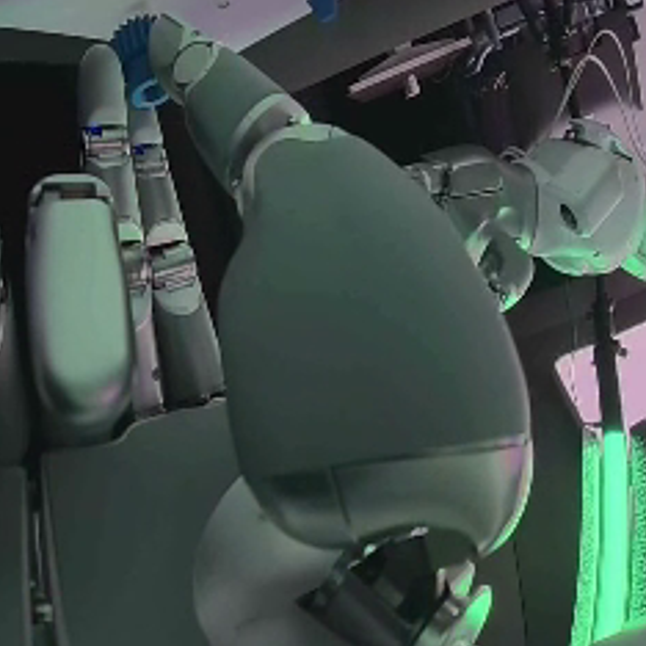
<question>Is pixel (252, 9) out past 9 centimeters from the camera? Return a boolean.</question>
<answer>true</answer>
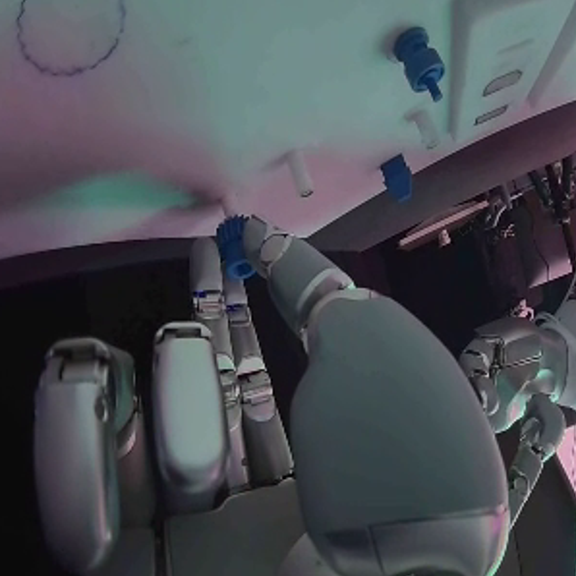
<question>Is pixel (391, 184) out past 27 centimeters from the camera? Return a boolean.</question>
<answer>false</answer>
